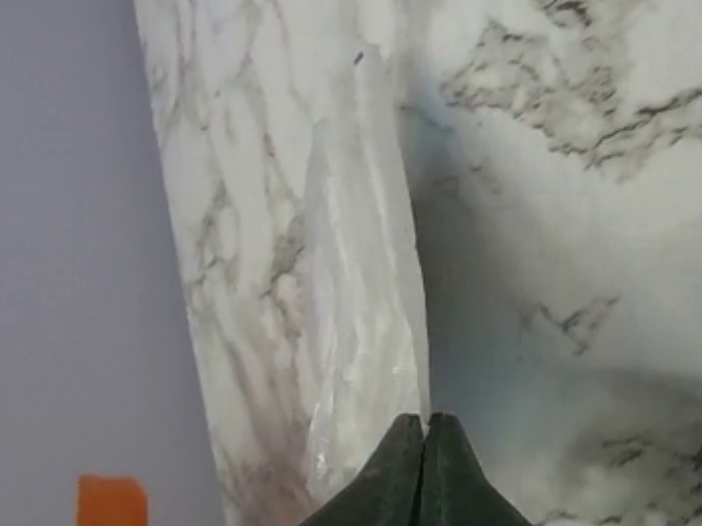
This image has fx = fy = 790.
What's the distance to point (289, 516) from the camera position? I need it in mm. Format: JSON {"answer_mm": 400}
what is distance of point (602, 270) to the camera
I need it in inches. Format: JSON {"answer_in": 5.7}
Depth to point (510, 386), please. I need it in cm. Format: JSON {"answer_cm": 18.2}
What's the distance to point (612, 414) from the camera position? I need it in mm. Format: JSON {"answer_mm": 148}
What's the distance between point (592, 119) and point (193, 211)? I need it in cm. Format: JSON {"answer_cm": 37.6}
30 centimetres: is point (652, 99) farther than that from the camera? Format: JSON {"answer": false}
